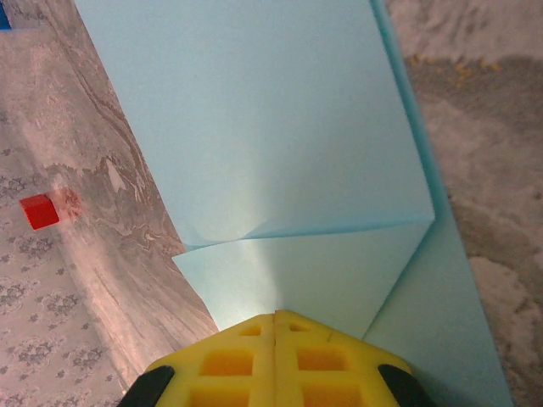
Find the depth of the spot at pixel column 227, row 243.
Answer:
102 mm
Say whether the spot at pixel column 293, row 250 is located less than 40 mm from the camera that shot this. True or false?
Answer:
false
does the spot at pixel column 76, row 112 exceed 400 mm in distance from the camera
True or false?
Answer:
false
What's the difference between how far the spot at pixel column 90, row 300 is and how far the spot at pixel column 153, row 62 is from the camera?
Answer:
414 mm
Could you figure out which of the spot at pixel column 215, row 230 and the spot at pixel column 58, row 92 is farther away?
Answer:
the spot at pixel column 58, row 92
How far from the spot at pixel column 90, row 300 is the spot at pixel column 293, row 250?
Answer:
538 mm
